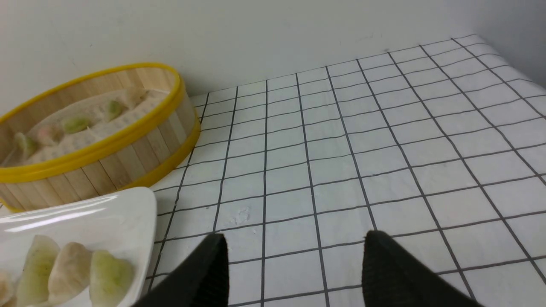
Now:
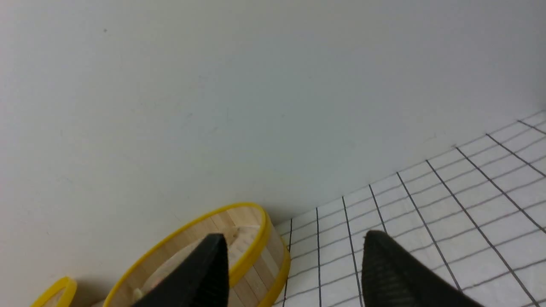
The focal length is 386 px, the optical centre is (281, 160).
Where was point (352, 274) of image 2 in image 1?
[260, 152]
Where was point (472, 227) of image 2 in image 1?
[384, 126]
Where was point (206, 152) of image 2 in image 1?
out of view
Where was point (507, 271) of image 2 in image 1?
[406, 167]
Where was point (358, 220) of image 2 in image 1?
[277, 104]
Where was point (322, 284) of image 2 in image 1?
[229, 156]
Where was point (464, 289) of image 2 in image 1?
[363, 177]
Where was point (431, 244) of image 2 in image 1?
[343, 135]
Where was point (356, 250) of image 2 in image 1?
[270, 132]
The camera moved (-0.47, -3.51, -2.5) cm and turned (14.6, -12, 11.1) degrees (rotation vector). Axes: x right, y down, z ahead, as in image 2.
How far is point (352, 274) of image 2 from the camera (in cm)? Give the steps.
In image 1: (260, 152)
Lens distortion: small
With the camera's turn undone = (260, 152) rotated by (-14.6, 12, -11.1) degrees = (351, 249)
Shift in y = 249 - 274 = -25 px
Pixels from centre = 249 - 160 = 89 px
Depth = (focal length · move down - pixels from centre · move ahead) / shift = (386 · (-3.51) - 89 · (-2.5)) / (-25) = (-1354.86 - (-222.5)) / (-25) = -1132.36 / (-25) = 45.3 cm
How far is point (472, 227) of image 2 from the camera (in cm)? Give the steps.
In image 1: (384, 126)
Lens distortion: small
With the camera's turn undone = (384, 126) rotated by (-14.6, 12, -11.1) degrees = (478, 197)
Shift in y = 197 - 227 = -30 px
Pixels from centre = 197 - 160 = 37 px
Depth = (focal length · move down - pixels from centre · move ahead) / shift = (386 · (-3.51) - 37 · (-2.5)) / (-30) = (-1354.86 - (-92.5)) / (-30) = -1262.36 / (-30) = 42.1 cm
